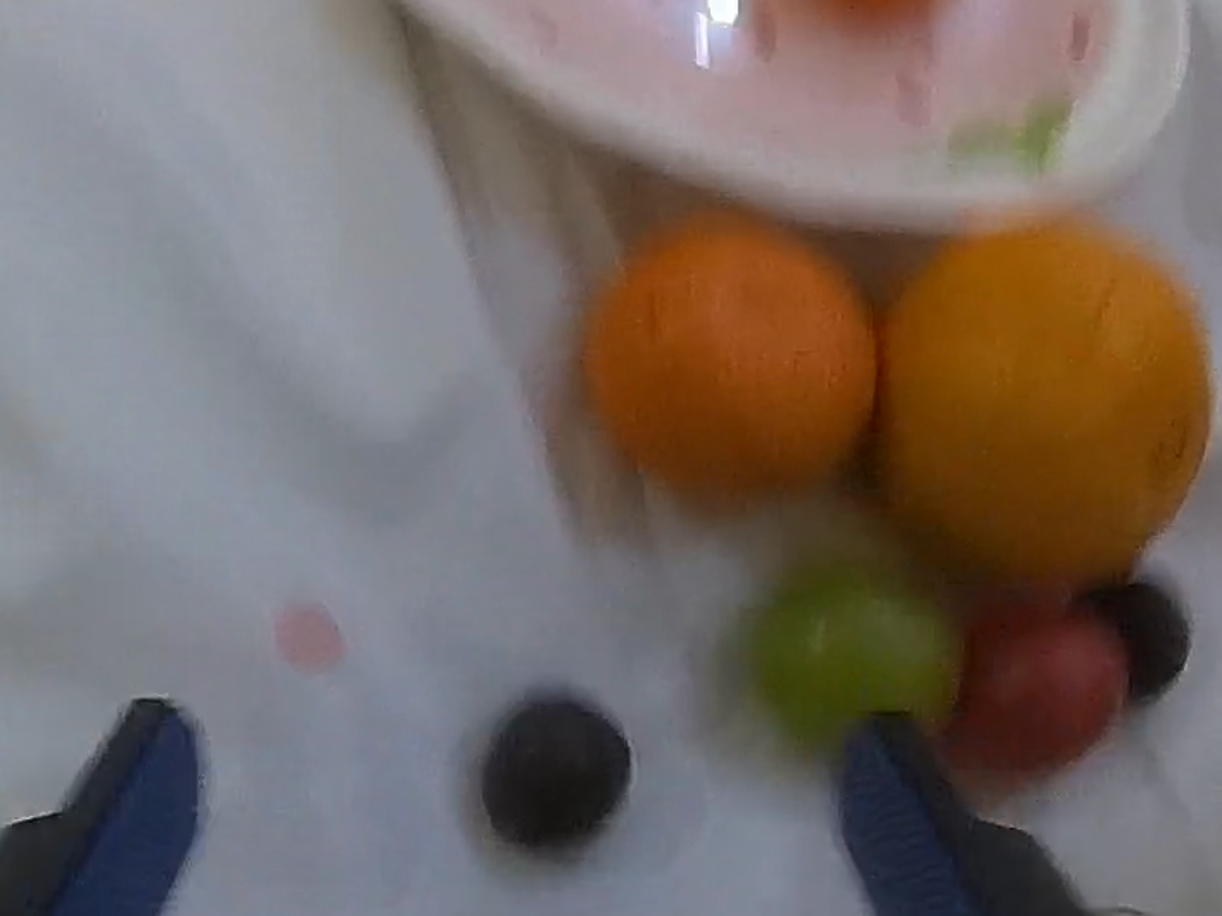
Suppose someone at the camera is told the green grape seen at (849, 655) is leftward of the dark grape seen at (555, 768). Were they told the truth?
[A] yes [B] no
[B] no
Would the NumPy slice img[:, :img.shape[1] // 2] include the green grape seen at (849, 655)?
[A] no [B] yes
[A] no
